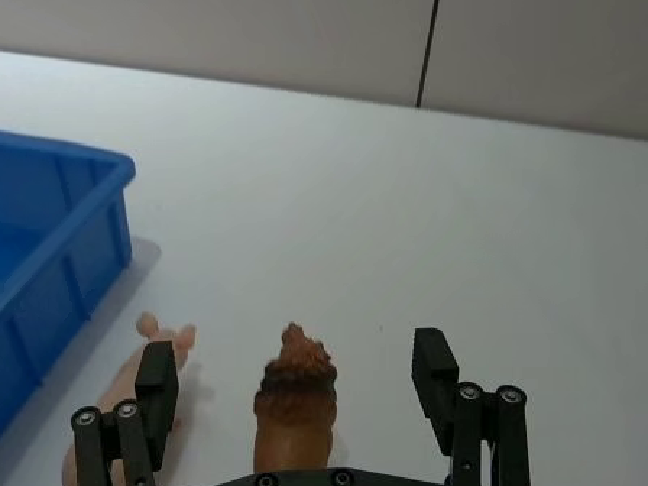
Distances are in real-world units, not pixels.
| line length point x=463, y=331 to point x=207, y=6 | 0.397 meters |
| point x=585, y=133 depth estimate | 0.539 meters |
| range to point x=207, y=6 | 0.539 meters |
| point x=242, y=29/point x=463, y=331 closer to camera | Point x=463, y=331 |
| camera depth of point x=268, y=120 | 0.521 meters |
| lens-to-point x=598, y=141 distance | 0.529 meters |
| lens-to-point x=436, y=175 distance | 0.469 meters |
